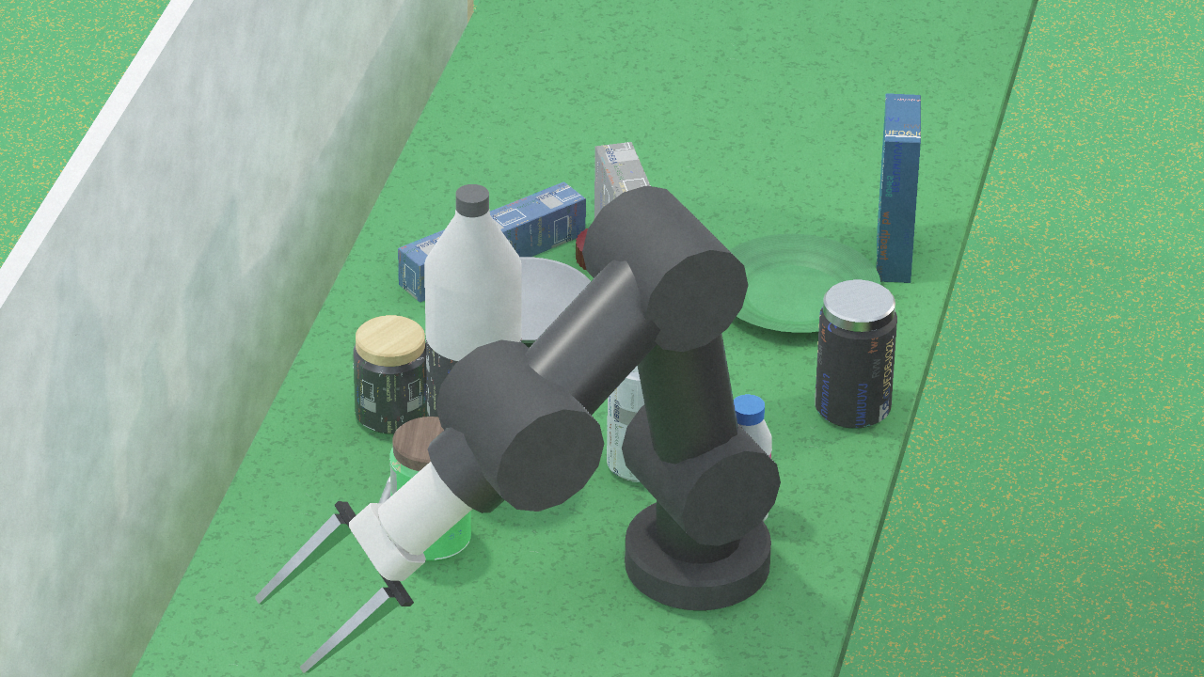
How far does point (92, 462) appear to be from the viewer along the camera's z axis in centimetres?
358.0

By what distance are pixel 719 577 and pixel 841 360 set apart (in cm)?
29.4

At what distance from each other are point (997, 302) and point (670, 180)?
4.057 ft

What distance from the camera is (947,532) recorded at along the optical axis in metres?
4.857

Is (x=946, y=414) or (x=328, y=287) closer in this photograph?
(x=328, y=287)

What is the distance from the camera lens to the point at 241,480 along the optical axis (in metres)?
3.694

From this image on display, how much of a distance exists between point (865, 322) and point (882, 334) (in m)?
0.024

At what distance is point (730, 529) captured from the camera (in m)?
3.512

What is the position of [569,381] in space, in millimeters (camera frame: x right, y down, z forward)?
(-27, 36, 3280)

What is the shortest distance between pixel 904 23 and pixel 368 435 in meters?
0.935

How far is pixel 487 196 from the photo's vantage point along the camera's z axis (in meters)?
3.525

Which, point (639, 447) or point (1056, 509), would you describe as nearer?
point (639, 447)

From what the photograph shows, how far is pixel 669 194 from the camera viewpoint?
339.5cm

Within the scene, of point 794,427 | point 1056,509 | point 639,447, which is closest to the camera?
point 639,447

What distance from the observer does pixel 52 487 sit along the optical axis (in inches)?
136.91

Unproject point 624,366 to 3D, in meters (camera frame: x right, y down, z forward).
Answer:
(0.019, 0.023, 3.314)

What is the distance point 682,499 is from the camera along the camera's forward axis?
3468 mm
